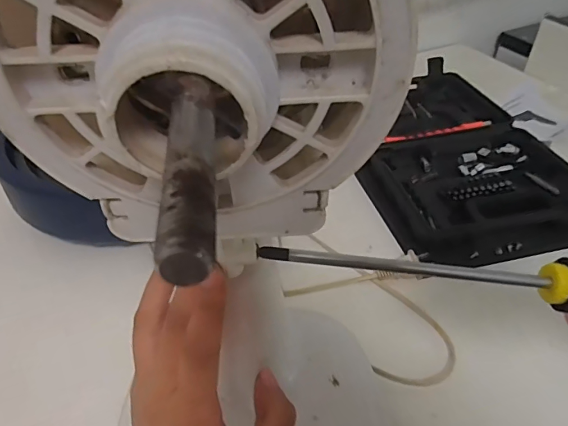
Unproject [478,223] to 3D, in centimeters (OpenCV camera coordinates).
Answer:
(19.7, 1.2, 45.7)

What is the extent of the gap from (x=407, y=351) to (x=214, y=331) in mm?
253

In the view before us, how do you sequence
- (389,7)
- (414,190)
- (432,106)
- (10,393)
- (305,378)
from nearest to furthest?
1. (389,7)
2. (305,378)
3. (10,393)
4. (414,190)
5. (432,106)

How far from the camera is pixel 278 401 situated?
217 millimetres

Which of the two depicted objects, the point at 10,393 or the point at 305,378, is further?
the point at 10,393

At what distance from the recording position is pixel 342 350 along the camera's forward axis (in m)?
0.340

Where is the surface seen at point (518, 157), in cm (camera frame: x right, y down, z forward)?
(29.4, -7.0, 57.2)

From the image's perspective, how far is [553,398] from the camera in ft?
1.113

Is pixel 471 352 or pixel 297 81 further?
pixel 471 352

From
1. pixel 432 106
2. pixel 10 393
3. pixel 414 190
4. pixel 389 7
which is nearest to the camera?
pixel 389 7

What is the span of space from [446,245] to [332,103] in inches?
14.92

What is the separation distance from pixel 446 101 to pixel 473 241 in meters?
0.312

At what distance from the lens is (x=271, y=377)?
0.229 m

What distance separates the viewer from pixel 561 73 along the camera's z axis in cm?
74.3

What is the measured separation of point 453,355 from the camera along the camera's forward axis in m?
0.380

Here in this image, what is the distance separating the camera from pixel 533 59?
0.779 meters

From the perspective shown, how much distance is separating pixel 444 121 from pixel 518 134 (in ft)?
0.333

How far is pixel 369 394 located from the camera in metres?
0.316

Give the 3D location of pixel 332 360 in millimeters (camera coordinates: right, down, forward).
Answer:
(36, 111, 332)

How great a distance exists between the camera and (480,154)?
56.4 centimetres

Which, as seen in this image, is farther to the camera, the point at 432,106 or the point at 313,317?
the point at 432,106

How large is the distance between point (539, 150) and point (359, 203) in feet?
0.755

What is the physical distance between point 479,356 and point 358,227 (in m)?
0.189
